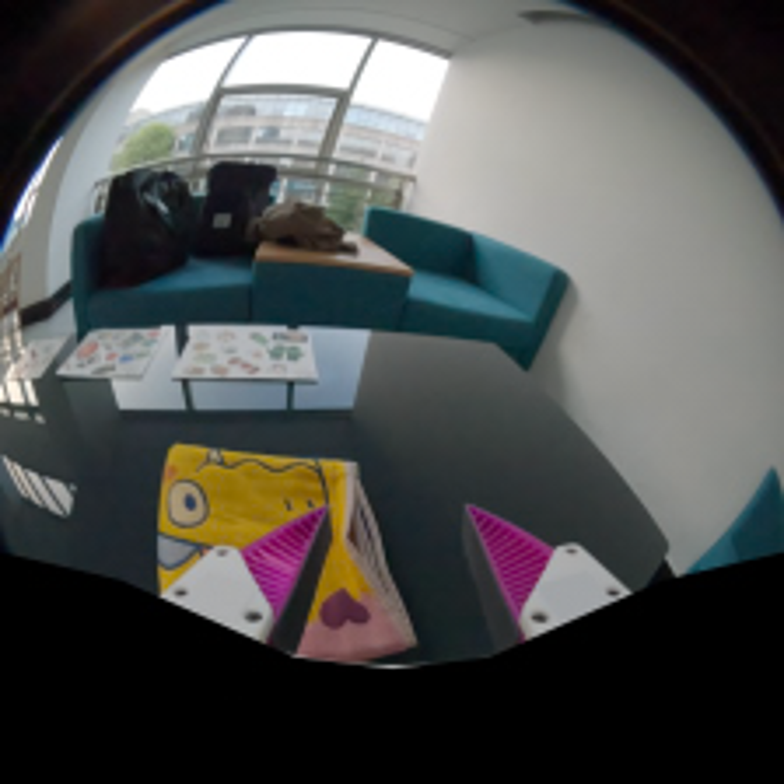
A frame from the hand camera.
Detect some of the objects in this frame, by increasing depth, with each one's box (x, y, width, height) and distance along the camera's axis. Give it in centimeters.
yellow cloth book: [158, 444, 258, 218]; 19.5 cm
white sticker sheet: [172, 326, 146, 56]; 39.8 cm
brown cloth bag: [248, 200, 109, 52]; 77.9 cm
black backpack: [192, 161, 84, 95]; 89.3 cm
teal sofa: [364, 206, 203, 162]; 139.1 cm

